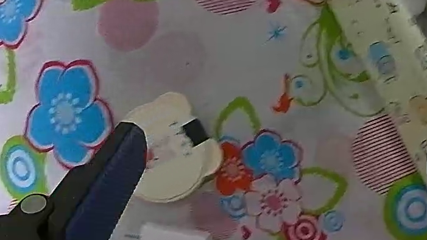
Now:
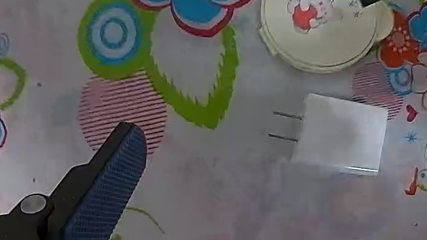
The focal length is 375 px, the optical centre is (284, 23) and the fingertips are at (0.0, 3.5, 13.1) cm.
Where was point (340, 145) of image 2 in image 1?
out of view
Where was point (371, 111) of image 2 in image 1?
[191, 239]
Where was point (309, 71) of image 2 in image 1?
[152, 202]
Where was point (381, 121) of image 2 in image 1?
out of view
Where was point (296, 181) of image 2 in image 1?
out of view
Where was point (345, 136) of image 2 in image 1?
out of view
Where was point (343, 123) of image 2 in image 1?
out of view
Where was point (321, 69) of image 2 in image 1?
[159, 201]
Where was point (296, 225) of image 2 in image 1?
out of view
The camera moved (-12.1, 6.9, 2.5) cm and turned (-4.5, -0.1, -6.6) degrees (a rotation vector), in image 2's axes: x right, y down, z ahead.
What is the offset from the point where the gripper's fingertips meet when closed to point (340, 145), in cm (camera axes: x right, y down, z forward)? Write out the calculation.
Match in image 1: out of view, so can't triangulate
Estimated depth ≈ 18.5 cm
Right of the camera ≈ 2.9 cm
Down from the camera ≈ 6.3 cm
From the fingertips = (right, down, depth) - fingertips = (2.9, 6.3, 18.5) - (0.0, 3.5, 13.1) = (2.9, 2.8, 5.4) cm
Between the fingers? no
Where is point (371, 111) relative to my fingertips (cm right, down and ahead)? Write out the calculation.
Match in image 1: (191, 239)
Lens distortion: too large to triangulate
Estimated depth ≈ 19.2 cm
Right of the camera ≈ 4.6 cm
Down from the camera ≈ 4.7 cm
From the fingertips = (right, down, depth) - fingertips = (4.6, 4.7, 19.2) - (0.0, 3.5, 13.1) = (4.6, 1.2, 6.1) cm
Between the fingers? no
